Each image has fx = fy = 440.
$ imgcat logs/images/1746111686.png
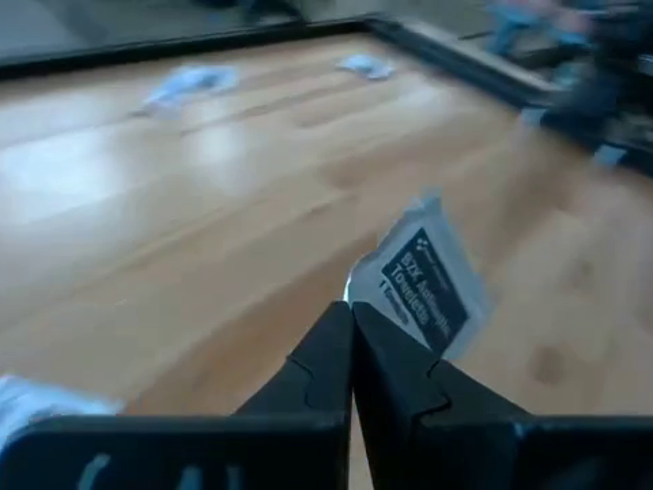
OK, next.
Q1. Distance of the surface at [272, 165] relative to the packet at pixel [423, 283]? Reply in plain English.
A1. Around 25.7 centimeters.

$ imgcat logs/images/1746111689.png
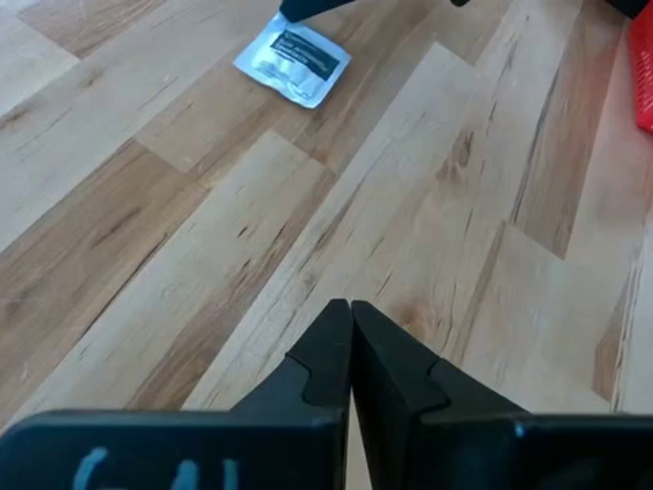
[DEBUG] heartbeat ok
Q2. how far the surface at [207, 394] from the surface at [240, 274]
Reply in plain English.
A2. About 5.1 centimeters, straight-line.

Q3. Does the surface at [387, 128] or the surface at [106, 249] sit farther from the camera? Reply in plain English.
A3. Probably the surface at [387, 128].

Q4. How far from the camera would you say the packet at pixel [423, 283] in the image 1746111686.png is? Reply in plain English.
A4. Close to 15.0 centimeters.

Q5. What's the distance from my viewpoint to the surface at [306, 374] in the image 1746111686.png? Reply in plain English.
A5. The depth is 6.8 centimeters.

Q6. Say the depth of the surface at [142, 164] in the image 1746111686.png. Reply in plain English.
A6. It's 34.1 centimeters away.

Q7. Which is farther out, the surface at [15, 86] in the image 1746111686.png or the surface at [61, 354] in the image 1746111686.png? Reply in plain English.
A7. The surface at [15, 86] in the image 1746111686.png is further away.

